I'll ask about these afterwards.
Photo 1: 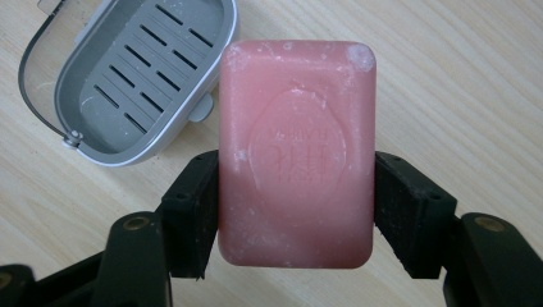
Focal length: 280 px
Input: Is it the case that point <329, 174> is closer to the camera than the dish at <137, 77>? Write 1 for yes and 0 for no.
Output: 1
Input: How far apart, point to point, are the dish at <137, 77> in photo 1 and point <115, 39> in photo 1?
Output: It comes to 32 millimeters.
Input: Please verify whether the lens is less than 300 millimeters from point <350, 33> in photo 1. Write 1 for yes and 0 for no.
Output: 1
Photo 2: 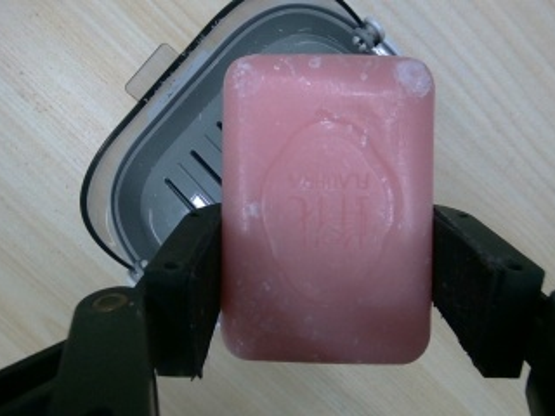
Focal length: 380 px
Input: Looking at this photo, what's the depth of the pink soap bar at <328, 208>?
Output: Roughly 85 millimeters from the viewpoint.
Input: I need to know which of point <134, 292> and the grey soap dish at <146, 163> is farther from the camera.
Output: That's the grey soap dish at <146, 163>.
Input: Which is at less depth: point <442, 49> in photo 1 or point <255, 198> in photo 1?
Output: That would be point <255, 198> in photo 1.
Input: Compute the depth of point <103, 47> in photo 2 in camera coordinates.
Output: Estimated at 183 millimeters.
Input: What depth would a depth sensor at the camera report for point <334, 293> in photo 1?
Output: I'd estimate 216 millimeters.
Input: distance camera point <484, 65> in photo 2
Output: Depth: 177 millimeters.
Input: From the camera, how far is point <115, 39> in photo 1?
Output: It's roughly 180 millimeters from the lens.
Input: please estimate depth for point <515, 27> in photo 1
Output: About 206 millimeters.
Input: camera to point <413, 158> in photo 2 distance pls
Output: Its depth is about 84 millimeters.
